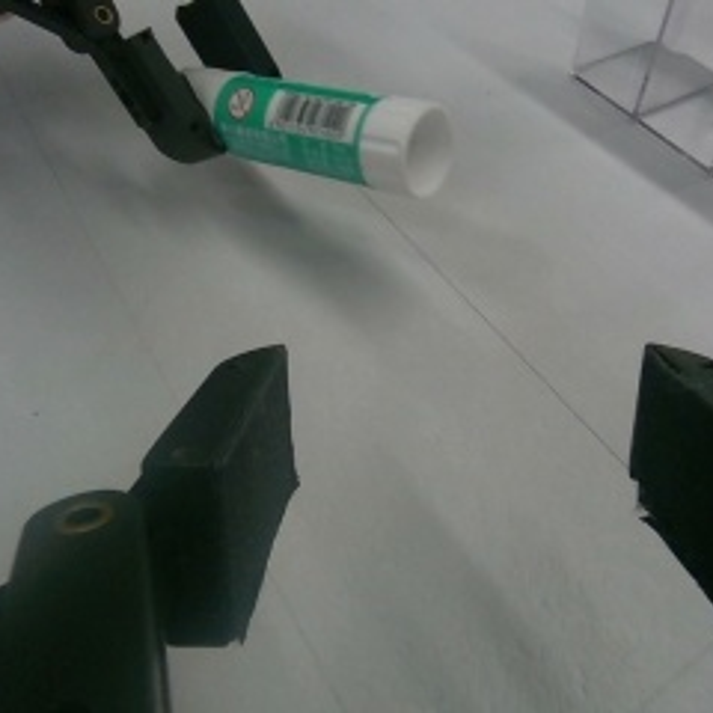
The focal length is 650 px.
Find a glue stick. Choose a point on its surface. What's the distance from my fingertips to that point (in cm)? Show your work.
Where the fingertips would meet: at (456, 393), depth ≈ 11.2 cm
Glue stick: at (357, 138), depth ≈ 17.4 cm
Ahead = object depth − fingertip depth = 17.4 − 11.2 = 6.2 cm
Right of the fingertips ≈ -2.2 cm
Down from the fingertips ≈ -6.5 cm
Straight-line distance = √(ahead² + right² + down²) = √(6.2² + (-2.2)² + (-6.5)²) = 9.2 cm
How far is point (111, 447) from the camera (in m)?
0.175
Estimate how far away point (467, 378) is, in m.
0.189
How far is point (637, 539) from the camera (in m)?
0.162
